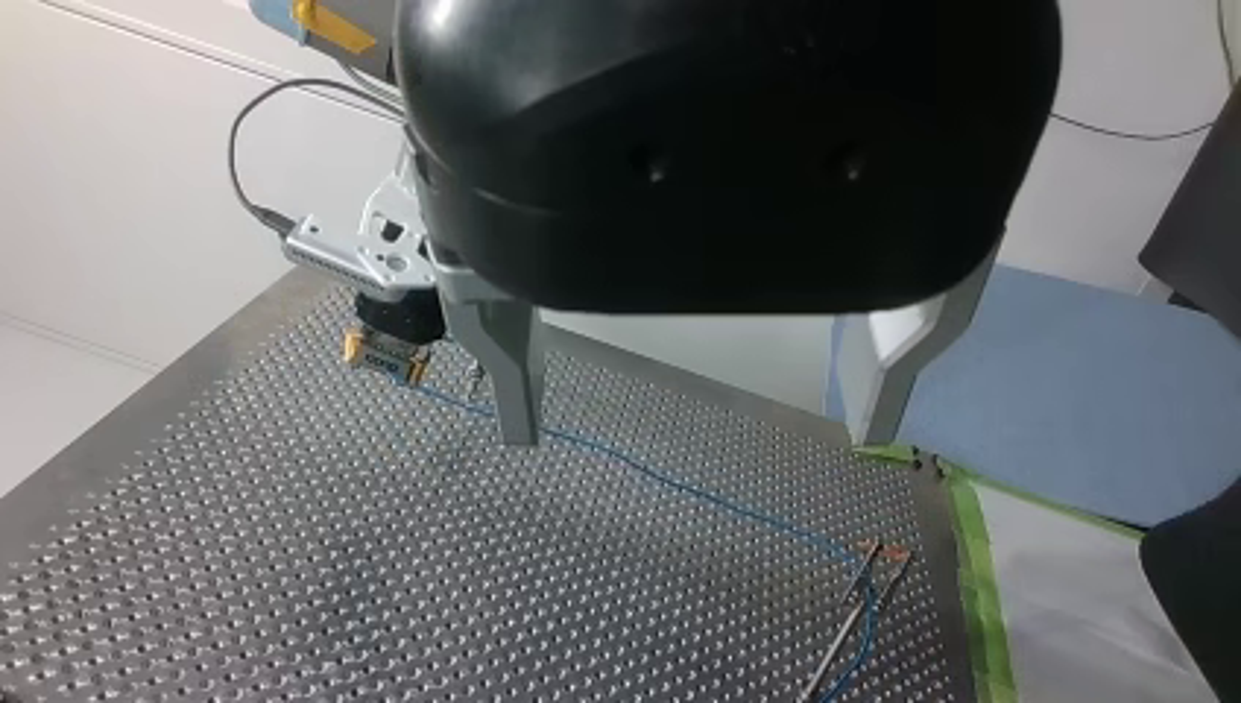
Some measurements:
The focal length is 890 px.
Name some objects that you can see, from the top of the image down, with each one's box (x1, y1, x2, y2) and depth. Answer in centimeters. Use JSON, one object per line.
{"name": "blue cord", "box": [419, 384, 875, 703], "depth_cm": 91.0}
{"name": "green tape", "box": [945, 472, 1016, 703], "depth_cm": 85.8}
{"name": "metal tweezers", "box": [799, 539, 913, 703], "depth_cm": 82.5}

